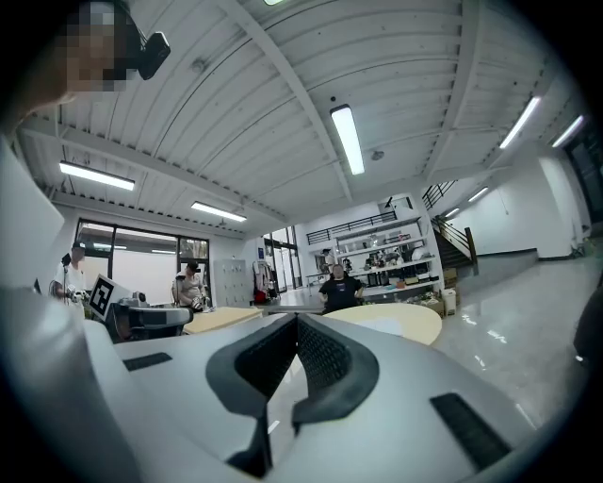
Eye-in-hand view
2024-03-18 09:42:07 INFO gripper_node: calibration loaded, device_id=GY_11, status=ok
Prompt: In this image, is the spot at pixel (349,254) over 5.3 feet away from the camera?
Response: yes

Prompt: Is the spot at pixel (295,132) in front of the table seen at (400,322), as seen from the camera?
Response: no

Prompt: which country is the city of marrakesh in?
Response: marrakesh is in morocco.

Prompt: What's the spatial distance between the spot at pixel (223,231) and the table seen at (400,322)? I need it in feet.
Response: roughly 15.2 feet

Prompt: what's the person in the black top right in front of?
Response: the shelves full of stuff

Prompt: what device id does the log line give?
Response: GY_11

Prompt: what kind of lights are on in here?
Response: long white ceiling lights

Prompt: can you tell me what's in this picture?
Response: it's a wide fisheye view past a gripper's dark jaws into a big white room with a few people, some tables, shelves and a staircase.

